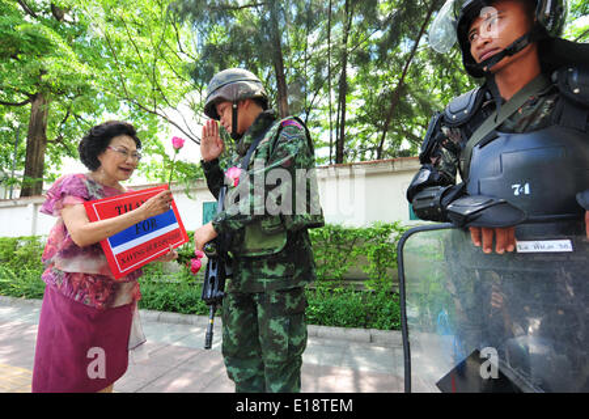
The placard with thai flag @ (139, 233) lies at a distance from the elderly woman @ (85, 273) of about 0.9 feet.
The picture puts the utility pouch @ (263, 237) at a depth of 4.7 feet.
Seen from the camera, the military helmet @ (233, 89) lies at a depth of 5.0 feet.
The distance from the camera to the saluting soldier comes out to 4.7 feet.
From the lens, the camouflage trousers are about 4.5 feet away.
For the point at (559, 206) versus the elderly woman, closer to the camera is the point at (559, 206).
